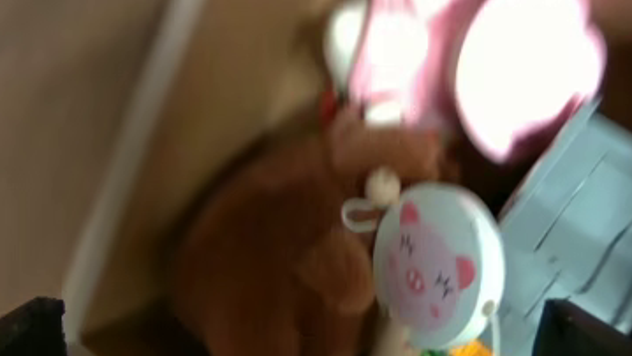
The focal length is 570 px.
Q: State the distance between the gripper fingertips and the pink toy at column 536, row 53.
A: 27.8 centimetres B: 14.8 centimetres C: 52.1 centimetres
A: B: 14.8 centimetres
Q: What depth does the camera see the brown plush toy at column 273, row 267 at?
A: 42.9 centimetres B: 19.8 centimetres
A: B: 19.8 centimetres
Q: How far does the brown plush toy at column 273, row 267 sit to either side of the jaws, in centimeters?
A: 0.5 centimetres to the left
